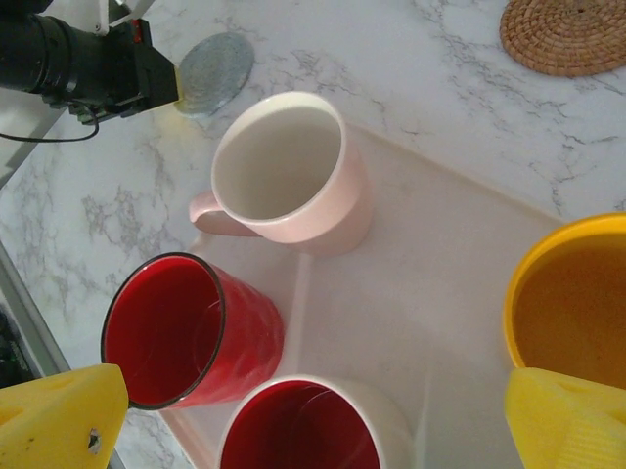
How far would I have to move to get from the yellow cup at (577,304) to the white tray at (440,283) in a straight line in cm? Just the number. 7.5
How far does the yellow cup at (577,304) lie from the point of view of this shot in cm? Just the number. 20.9
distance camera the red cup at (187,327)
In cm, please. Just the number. 29.0
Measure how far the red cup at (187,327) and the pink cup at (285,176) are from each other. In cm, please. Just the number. 13.6
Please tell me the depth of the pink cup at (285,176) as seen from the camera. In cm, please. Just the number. 26.3
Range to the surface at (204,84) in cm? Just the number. 41.8
